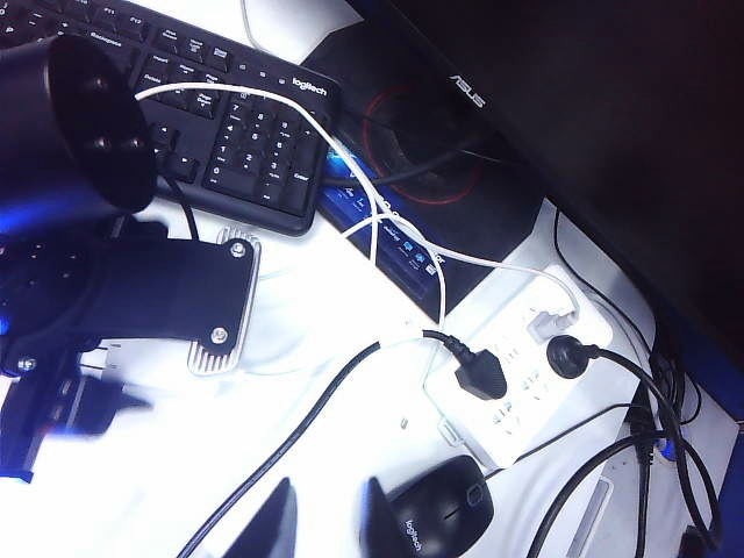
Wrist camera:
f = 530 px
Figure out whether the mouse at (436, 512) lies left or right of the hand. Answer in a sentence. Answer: To center on the mouse at (436, 512), the arm must translate right.
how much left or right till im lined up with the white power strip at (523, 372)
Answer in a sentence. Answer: Centering the tool tip on the white power strip at (523, 372) calls for a sideways translation of 12.3 cm right.
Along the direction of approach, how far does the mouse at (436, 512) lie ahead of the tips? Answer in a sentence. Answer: Along the tool axis, the mouse at (436, 512) sits beyond the tool tip by 17.0 cm.
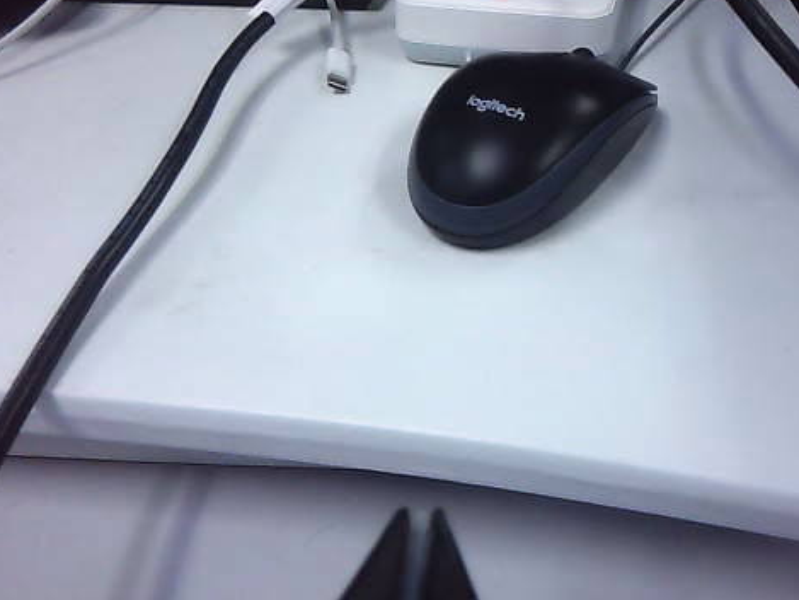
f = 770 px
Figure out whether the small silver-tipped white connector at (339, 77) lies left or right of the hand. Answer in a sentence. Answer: To center on the small silver-tipped white connector at (339, 77), the arm must translate left.
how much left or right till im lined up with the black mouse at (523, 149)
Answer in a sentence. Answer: Centering the tool tip on the black mouse at (523, 149) calls for a sideways translation of 1.6 cm right.
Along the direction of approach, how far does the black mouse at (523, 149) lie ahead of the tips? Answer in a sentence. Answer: Along the tool axis, the black mouse at (523, 149) sits beyond the tool tip by 14.0 cm.
